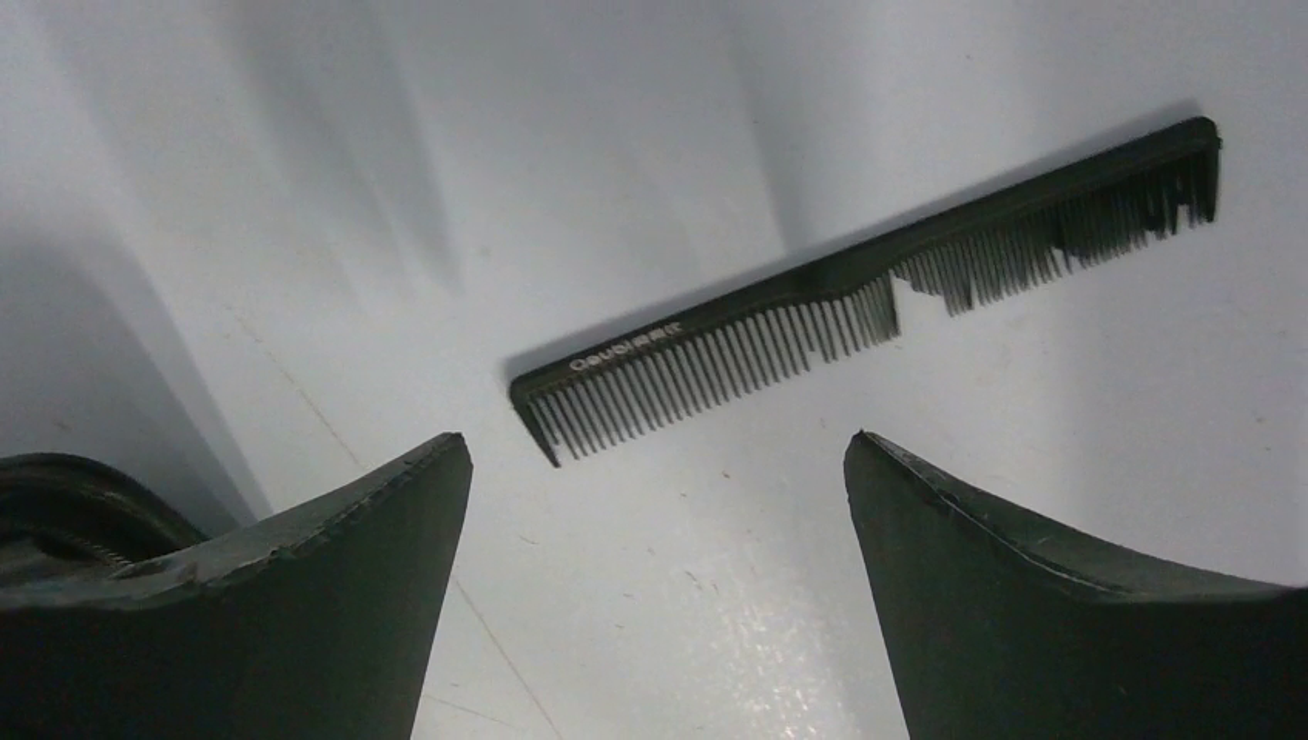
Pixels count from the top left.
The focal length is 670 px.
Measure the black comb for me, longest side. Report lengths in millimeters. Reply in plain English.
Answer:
My estimate is 186 mm.
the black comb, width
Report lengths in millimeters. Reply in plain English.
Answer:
I'd estimate 27 mm.
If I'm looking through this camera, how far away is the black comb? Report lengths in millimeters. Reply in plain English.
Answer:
The depth is 164 mm.
